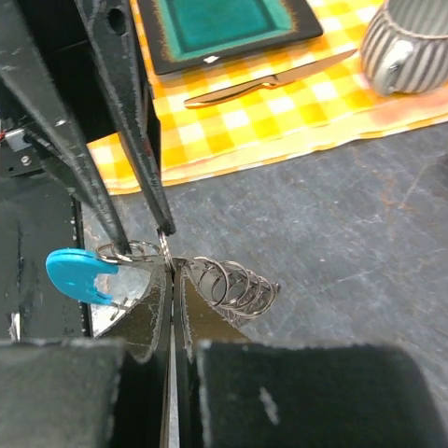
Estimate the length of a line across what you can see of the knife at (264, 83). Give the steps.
Physical size ≈ 19.8 cm
Edge pixels: (186, 107), (347, 58)
Size in pixels = √((347 - 186)² + (107 - 58)²) = 168 px
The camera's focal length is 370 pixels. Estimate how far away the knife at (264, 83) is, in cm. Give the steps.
Distance from the camera = focal length · physical size / size in pixels = 370 · 19.8 / 168 = 43.6 cm
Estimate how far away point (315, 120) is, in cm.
39.2
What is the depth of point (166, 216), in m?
0.153
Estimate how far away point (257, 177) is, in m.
0.377
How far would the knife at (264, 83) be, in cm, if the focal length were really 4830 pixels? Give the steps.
Distance from the camera = focal length · physical size / size in pixels = 4830 · 19.8 / 168 = 569.2 cm
